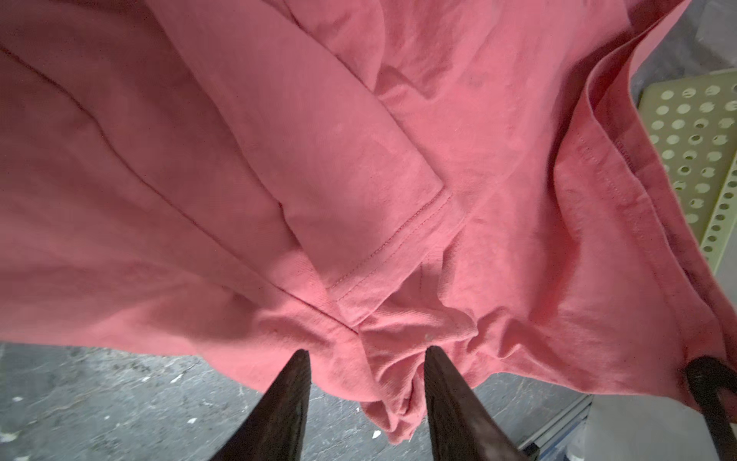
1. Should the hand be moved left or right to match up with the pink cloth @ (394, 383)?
right
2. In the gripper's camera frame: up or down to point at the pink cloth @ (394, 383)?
down
